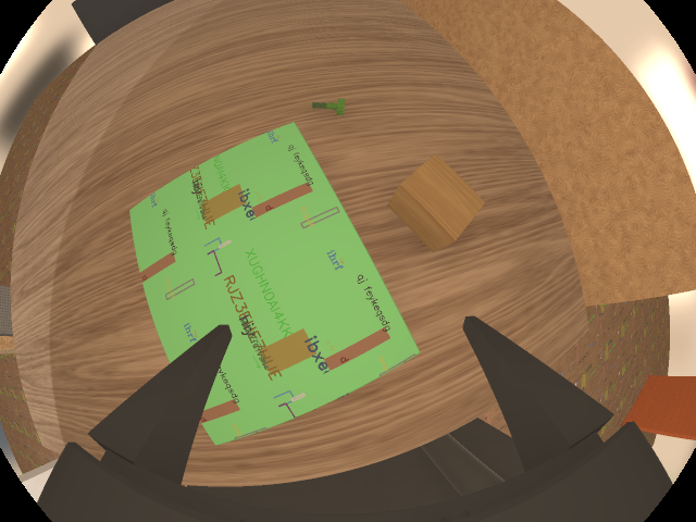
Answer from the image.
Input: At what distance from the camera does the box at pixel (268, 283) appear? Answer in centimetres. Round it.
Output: approximately 14cm
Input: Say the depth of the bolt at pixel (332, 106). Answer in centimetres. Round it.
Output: approximately 22cm
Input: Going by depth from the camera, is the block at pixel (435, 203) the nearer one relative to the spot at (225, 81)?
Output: yes
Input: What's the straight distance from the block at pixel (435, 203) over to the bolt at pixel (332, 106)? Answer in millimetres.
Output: approximately 151mm
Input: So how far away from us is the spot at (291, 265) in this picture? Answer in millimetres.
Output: approximately 143mm
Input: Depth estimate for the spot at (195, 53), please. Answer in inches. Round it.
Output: approximately 10in
